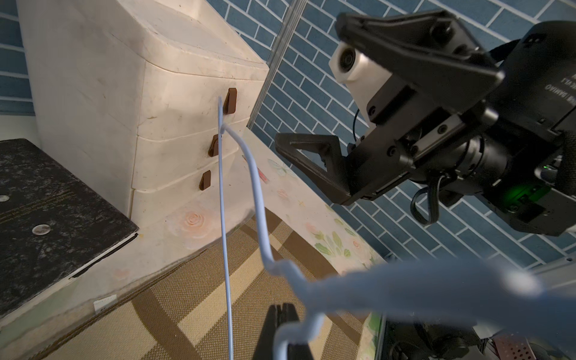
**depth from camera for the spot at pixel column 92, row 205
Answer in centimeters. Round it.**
28 centimeters

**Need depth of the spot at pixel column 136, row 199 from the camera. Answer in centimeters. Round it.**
28 centimeters

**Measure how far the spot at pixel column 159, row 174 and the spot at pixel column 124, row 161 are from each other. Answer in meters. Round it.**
0.04 meters

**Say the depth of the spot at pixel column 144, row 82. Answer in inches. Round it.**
8 inches

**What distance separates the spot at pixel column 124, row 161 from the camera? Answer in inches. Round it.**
10 inches

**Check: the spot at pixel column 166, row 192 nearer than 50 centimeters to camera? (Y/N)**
Y

